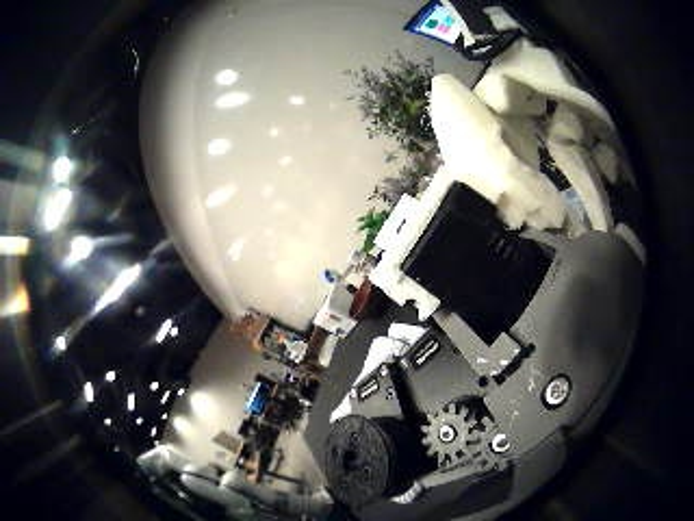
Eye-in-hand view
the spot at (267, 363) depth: 4.47 meters.
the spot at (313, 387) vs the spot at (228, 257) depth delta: 1.53 meters.
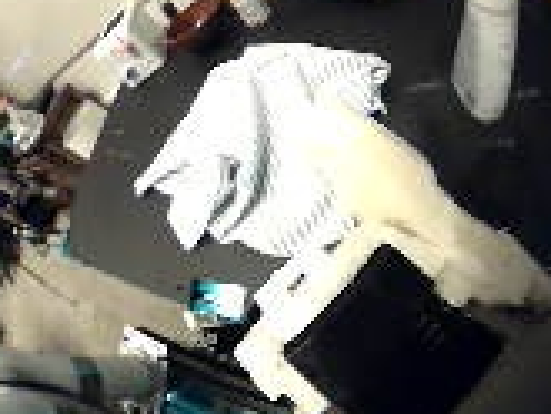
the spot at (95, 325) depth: 1.56 meters.
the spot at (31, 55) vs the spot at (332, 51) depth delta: 0.50 meters.
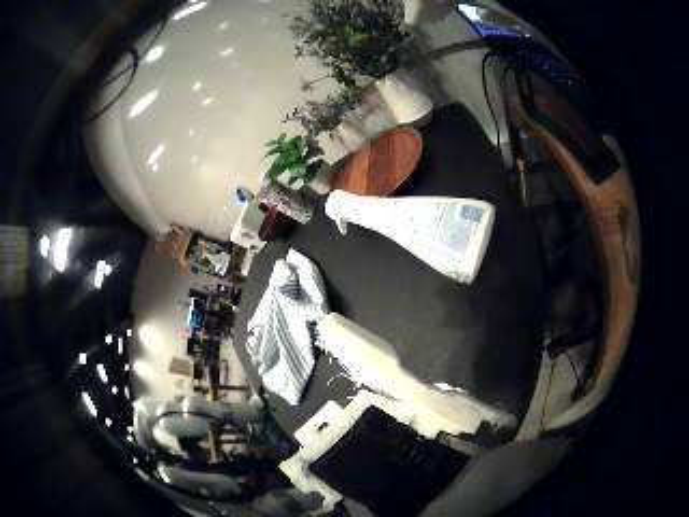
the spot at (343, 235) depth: 0.38 meters.
